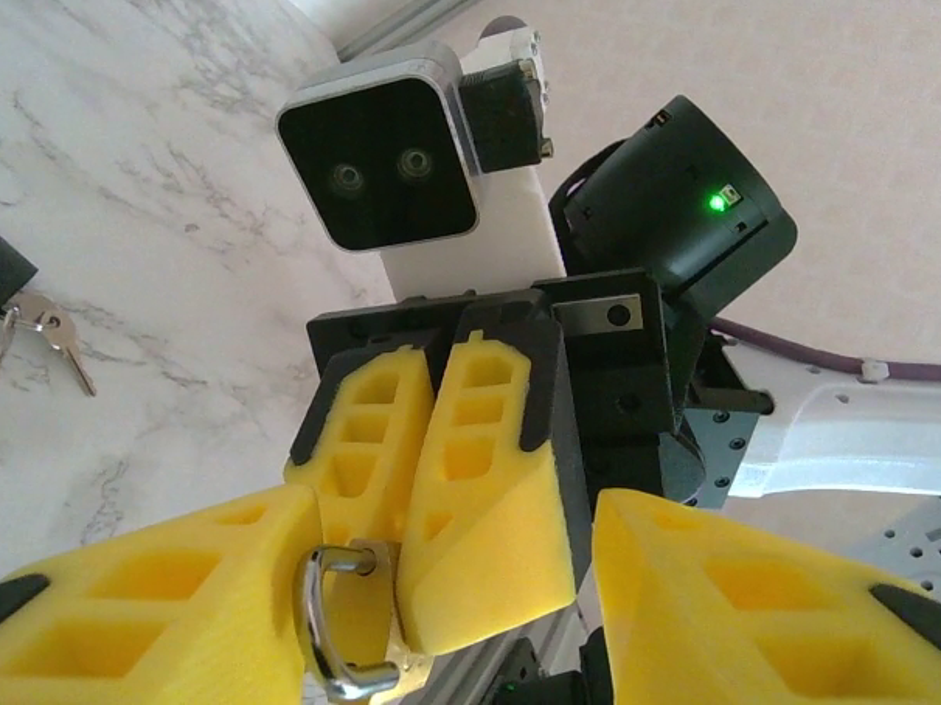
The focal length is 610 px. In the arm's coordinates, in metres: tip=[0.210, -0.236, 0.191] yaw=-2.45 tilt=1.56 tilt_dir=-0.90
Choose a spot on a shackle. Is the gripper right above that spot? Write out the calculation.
Shackle: at (315, 600)
Spot straight below the gripper: (407, 539)
Error right in the image ≈ -0.011 m
Error up in the image ≈ -0.016 m
Image right, in the arm's axes = (cos(yaw), sin(yaw)) = (cos(-2.45), sin(-2.45)) = (-0.770, -0.638)
Image up, in the arm's axes = (-sin(yaw), cos(yaw)) = (0.638, -0.770)
Move = error right × image right + error up × image up = -0.011 × (-0.770, -0.638) + (-0.016) × (0.638, -0.770) = (-0.002, 0.019) m
Target = tip + move = (0.210, -0.236) + (-0.002, 0.019) = (0.208, -0.217) m
Length of the move = √((-0.002)² + 0.019²) = 0.019 m
Lined up (within 0.02 m)? 0.019 < 0.02, so yes
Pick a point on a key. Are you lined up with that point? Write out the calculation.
Key: at (67, 348)
Spot straight below the gripper: (407, 539)
Error right in the image ≈ -0.031 m
Error up in the image ≈ 0.145 m
Image right, in the arm's axes = (cos(yaw), sin(yaw)) = (cos(-2.45), sin(-2.45)) = (-0.770, -0.638)
Image up, in the arm's axes = (-sin(yaw), cos(yaw)) = (0.638, -0.770)
Move = error right × image right + error up × image up = -0.031 × (-0.770, -0.638) + 0.145 × (0.638, -0.770) = (0.116, -0.092) m
Target = tip + move = (0.210, -0.236) + (0.116, -0.092) = (0.326, -0.328) m
Length of the move = √(0.116² + (-0.092)²) = 0.148 m
Lined up (within 0.02 m)? 0.148 ≥ 0.02, so no
